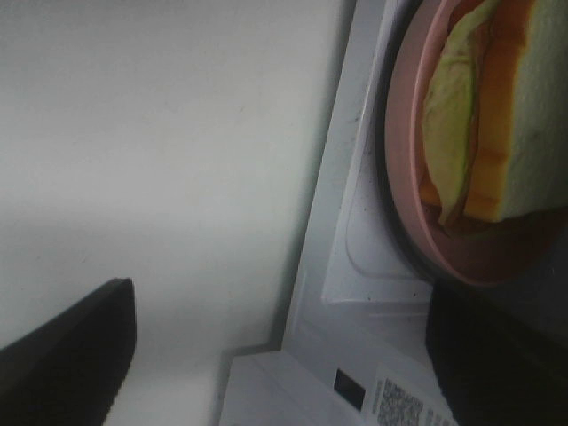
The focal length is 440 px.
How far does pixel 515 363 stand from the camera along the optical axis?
0.272 ft

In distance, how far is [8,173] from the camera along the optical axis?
21.0cm

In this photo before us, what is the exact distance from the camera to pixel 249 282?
289 mm

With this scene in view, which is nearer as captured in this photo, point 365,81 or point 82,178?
point 82,178

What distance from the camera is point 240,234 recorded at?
280 mm

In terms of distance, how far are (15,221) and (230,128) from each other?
121mm

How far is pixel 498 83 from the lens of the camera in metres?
0.266

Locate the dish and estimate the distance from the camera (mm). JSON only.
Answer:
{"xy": [405, 186], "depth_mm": 247}

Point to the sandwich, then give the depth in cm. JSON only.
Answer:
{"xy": [501, 106], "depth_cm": 26.8}

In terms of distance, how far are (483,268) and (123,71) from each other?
0.250 meters

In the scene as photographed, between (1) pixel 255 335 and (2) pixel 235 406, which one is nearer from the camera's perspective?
(2) pixel 235 406

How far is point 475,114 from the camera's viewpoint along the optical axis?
10.78 inches

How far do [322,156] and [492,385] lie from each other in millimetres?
199

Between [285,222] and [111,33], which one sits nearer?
[111,33]

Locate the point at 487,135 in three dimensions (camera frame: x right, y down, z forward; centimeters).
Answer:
(12.5, -3.7, 27.3)

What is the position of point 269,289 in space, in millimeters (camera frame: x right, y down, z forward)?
(-10, 63, 297)

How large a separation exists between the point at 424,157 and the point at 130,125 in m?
0.171

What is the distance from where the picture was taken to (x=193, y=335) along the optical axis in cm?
27.4

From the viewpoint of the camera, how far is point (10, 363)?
0.076 m
